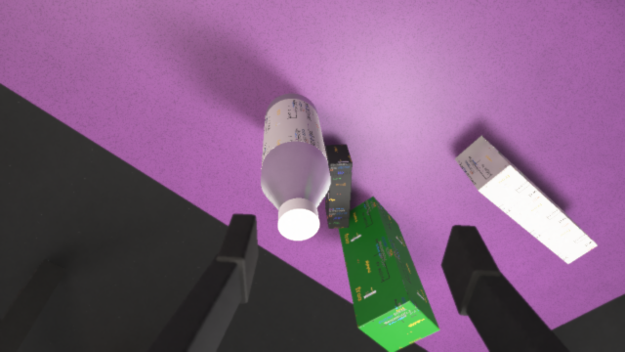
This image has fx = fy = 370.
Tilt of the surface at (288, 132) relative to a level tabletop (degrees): 90
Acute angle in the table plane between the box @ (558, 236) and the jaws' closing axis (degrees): 38
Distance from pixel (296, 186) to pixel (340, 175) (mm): 140
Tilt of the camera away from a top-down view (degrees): 34
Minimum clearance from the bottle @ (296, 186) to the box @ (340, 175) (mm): 23
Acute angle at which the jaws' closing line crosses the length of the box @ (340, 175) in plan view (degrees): 87
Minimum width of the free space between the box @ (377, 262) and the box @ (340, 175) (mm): 11
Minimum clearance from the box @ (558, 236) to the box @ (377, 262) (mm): 111
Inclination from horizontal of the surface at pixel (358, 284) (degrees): 90
